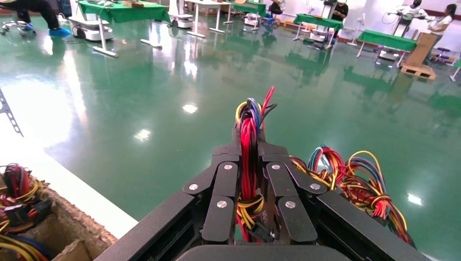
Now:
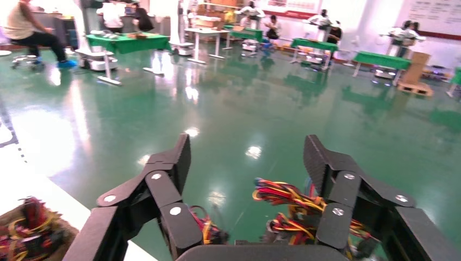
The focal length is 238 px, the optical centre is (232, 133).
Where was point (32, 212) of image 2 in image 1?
[17, 180]
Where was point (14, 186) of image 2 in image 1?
[6, 155]
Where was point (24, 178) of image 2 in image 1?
[16, 148]
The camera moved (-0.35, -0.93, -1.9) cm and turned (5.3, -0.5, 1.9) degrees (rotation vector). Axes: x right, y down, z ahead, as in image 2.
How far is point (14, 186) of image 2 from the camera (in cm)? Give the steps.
Match in image 1: (6, 155)
Lens distortion: small
Without the rotation = (6, 155) rotated by (-5.3, 0.5, -1.9) degrees = (8, 185)
Shift in x = 8 − 14 = -6 px, too small to triangulate
Depth by eye ≈ 77.2 cm
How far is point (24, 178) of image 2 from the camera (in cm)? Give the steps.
Match in image 1: (16, 148)
Lens distortion: small
Without the rotation = (16, 148) rotated by (-5.3, 0.5, -1.9) degrees = (18, 177)
Shift in x = 18 − 24 = -6 px, too small to triangulate
Depth by eye ≈ 80.9 cm
